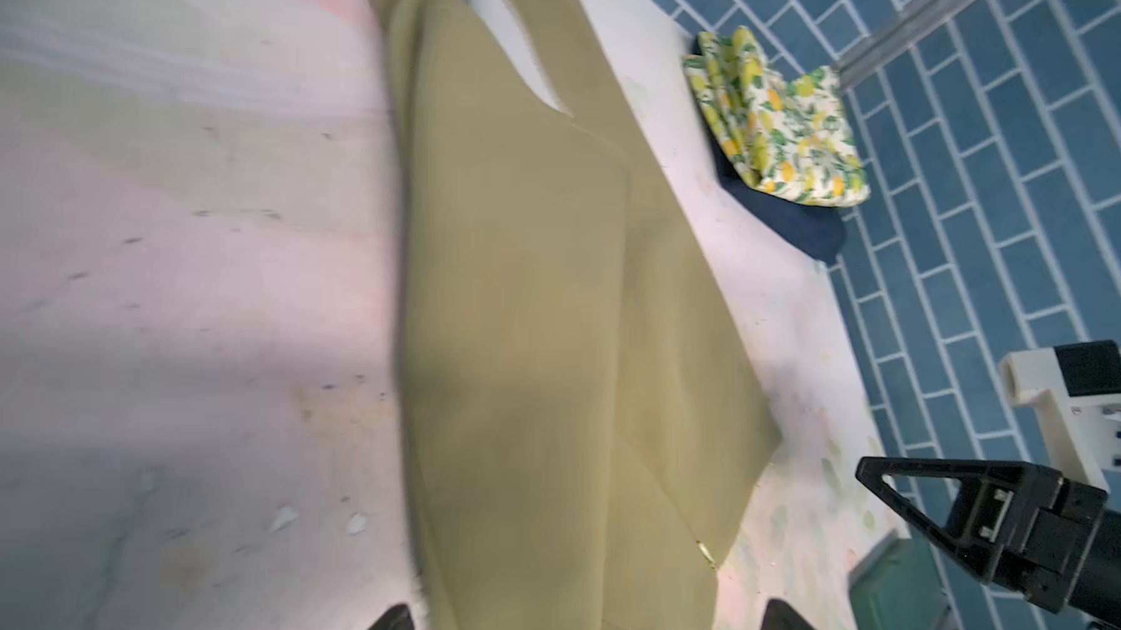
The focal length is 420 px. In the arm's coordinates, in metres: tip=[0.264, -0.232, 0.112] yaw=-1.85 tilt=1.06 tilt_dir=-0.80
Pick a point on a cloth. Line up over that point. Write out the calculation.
Cloth: at (520, 356)
Spot straight below the gripper: (426, 578)
Error right in the image ≈ 0.021 m
Error up in the image ≈ 0.085 m
Image right, in the arm's axes = (cos(yaw), sin(yaw)) = (cos(-1.85), sin(-1.85)) = (-0.276, -0.961)
Image up, in the arm's axes = (-sin(yaw), cos(yaw)) = (0.961, -0.276)
Move = error right × image right + error up × image up = 0.021 × (-0.276, -0.961) + 0.085 × (0.961, -0.276) = (0.076, -0.044) m
New position = tip + move = (0.264, -0.232) + (0.076, -0.044) = (0.340, -0.276) m
Length of the move = √(0.076² + (-0.044)²) = 0.088 m
Lined up before the move (within 0.02 m)? 0.088 ≥ 0.02, so no
